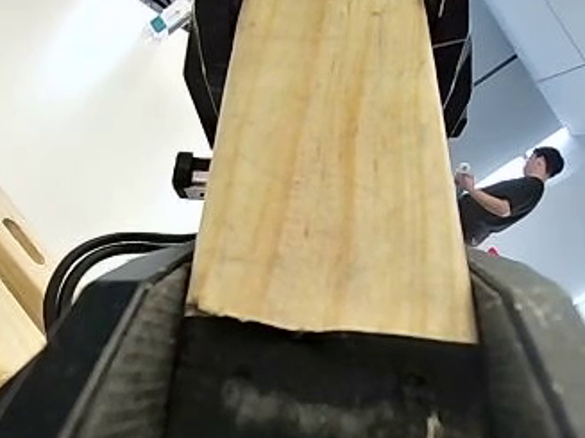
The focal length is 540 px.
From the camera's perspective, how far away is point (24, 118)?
459 mm

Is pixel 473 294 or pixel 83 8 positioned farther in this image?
pixel 83 8

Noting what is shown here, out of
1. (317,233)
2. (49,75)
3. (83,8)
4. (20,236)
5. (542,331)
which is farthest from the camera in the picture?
(83,8)

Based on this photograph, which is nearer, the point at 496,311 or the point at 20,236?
the point at 496,311

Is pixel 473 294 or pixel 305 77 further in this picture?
pixel 305 77

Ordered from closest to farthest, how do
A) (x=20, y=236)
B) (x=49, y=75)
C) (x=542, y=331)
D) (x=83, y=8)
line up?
(x=542, y=331)
(x=20, y=236)
(x=49, y=75)
(x=83, y=8)

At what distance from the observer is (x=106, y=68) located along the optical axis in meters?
0.692

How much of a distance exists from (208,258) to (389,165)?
34 mm

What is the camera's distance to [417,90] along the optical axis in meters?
0.103

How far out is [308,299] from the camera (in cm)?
7.9

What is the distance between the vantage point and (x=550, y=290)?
72mm

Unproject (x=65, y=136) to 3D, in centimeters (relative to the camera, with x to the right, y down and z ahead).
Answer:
(-19.7, -7.2, 49.7)

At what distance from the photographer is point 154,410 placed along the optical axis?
7.1 centimetres

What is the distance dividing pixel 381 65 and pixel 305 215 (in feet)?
0.127

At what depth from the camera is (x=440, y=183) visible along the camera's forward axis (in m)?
0.090

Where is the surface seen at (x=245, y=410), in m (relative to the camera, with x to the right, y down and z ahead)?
(-0.006, 0.026, 0.073)

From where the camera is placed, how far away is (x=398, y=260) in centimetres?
8.2

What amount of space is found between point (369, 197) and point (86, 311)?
0.045m

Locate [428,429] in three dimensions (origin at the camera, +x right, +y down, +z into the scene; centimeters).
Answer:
(1.8, 2.8, 6.9)

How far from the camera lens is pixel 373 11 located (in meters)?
0.116

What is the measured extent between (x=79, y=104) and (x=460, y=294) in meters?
0.553

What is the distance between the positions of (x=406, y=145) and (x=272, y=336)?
4.2cm
